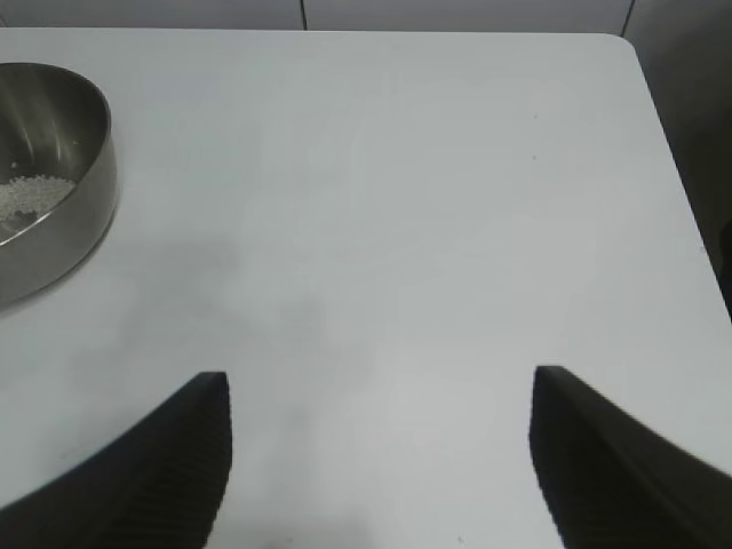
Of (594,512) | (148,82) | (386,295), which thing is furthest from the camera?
(148,82)

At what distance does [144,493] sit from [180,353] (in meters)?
0.29

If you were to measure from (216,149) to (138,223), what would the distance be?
0.10 meters

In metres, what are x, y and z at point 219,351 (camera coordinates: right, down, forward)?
(-0.093, 0.055, 0.361)

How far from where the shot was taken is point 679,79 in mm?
691

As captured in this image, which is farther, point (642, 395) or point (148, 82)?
point (148, 82)

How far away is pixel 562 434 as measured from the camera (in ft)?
0.34

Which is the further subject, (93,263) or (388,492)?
(93,263)

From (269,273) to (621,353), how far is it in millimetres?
232

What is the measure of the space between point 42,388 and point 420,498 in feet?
0.74

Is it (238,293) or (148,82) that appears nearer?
(238,293)

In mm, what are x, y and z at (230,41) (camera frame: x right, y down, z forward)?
(-146, -231, 620)

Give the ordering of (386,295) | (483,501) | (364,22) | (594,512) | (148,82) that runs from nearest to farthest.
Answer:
(594,512), (483,501), (386,295), (148,82), (364,22)

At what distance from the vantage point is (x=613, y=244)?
16.69 inches

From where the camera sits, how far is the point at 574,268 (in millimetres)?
409

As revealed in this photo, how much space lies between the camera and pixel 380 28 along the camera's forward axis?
0.67 m

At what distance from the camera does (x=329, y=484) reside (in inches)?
12.10

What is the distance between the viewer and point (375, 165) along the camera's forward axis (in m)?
0.48

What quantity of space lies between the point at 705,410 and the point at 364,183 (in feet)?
0.91

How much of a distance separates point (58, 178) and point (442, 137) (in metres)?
0.31

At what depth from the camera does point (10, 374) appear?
35.0cm

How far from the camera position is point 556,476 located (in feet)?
0.35

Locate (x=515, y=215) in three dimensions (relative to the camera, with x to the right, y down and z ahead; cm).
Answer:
(11.0, -3.5, 44.4)
